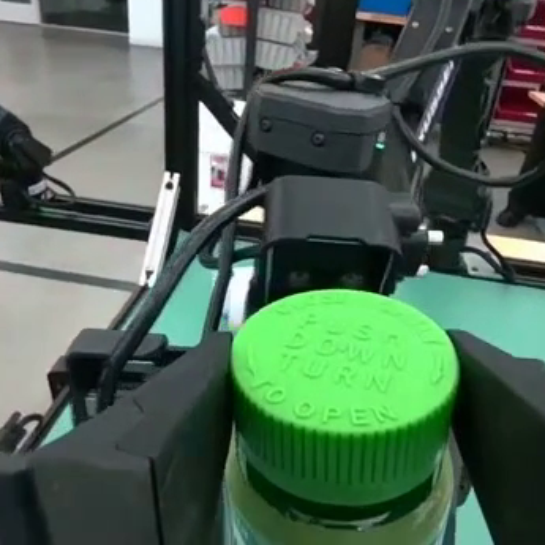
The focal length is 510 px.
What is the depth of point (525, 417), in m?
0.07
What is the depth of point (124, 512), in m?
0.05
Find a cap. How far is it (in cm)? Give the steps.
Position in the image: (345, 370)
Opposite edges: (233, 387), (450, 407)
Size in the image = √((450 - 233)² + (407 - 387)²) = 218 px
True size ≈ 3.7 cm
Depth = focal length × true size / size in the image = 510 × 3.7 / 218 = 8.7 cm
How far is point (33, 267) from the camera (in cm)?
212.6
